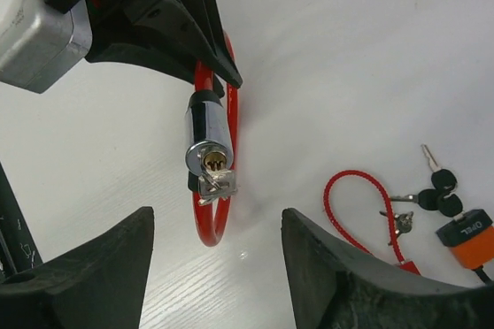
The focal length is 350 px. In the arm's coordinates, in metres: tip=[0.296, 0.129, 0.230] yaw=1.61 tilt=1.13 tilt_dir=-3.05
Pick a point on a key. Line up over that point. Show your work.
Key: at (427, 198)
Where the gripper would land: (243, 243)
Error right in the picture ≈ 0.186 m
Error up in the picture ≈ 0.043 m
Picture right, in the arm's axes = (cos(yaw), sin(yaw)) = (cos(1.61), sin(1.61)) = (-0.039, 0.999)
Picture up, in the arm's axes = (-sin(yaw), cos(yaw)) = (-0.999, -0.039)
Move = error right × picture right + error up × picture up = 0.186 × (-0.039, 0.999) + 0.043 × (-0.999, -0.039) = (-0.050, 0.184) m
New position = tip + move = (0.296, 0.129) + (-0.050, 0.184) = (0.246, 0.313) m
Distance to move = √((-0.050)² + 0.184²) = 0.191 m
Lined up to begin with (within 0.02 m)? 0.191 ≥ 0.02, so no
